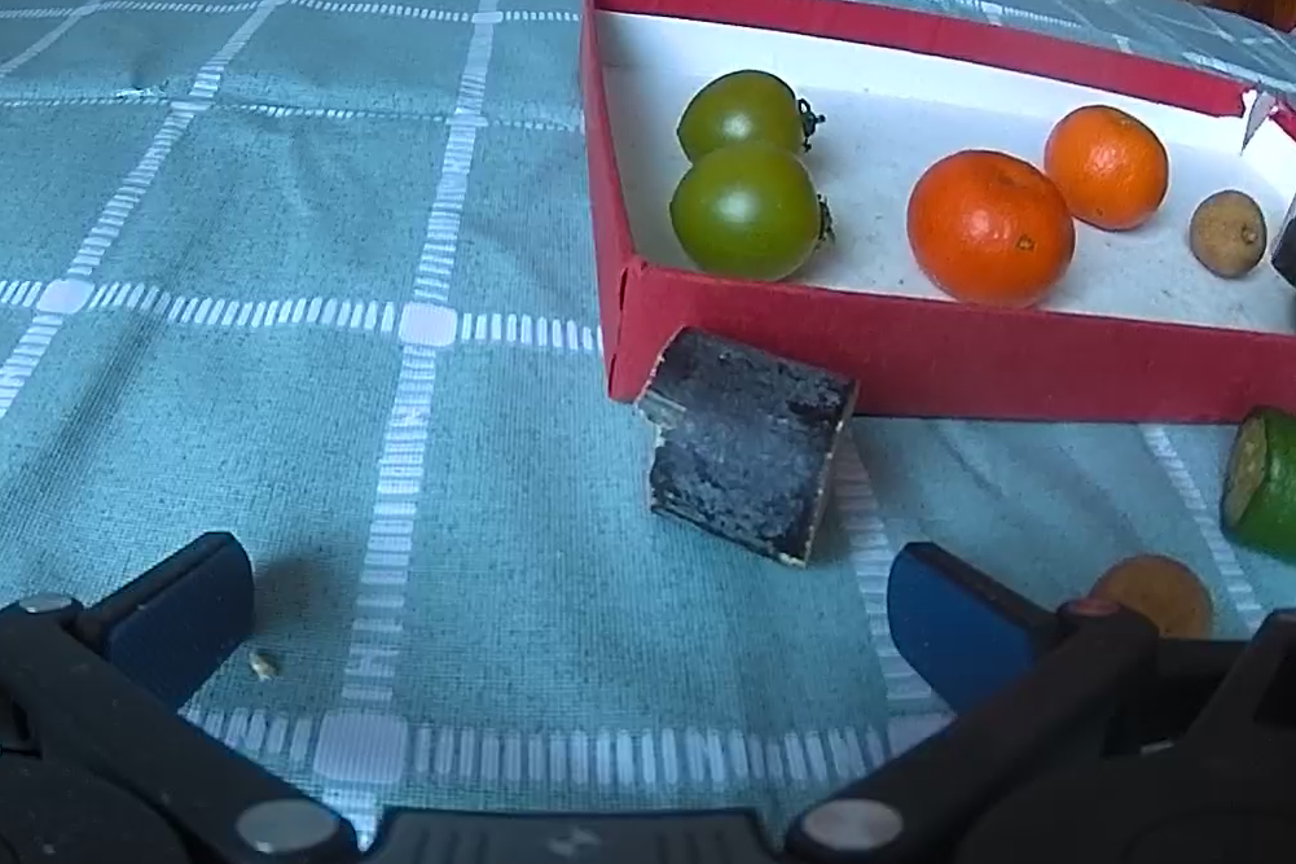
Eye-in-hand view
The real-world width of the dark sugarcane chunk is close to 0.03 m.
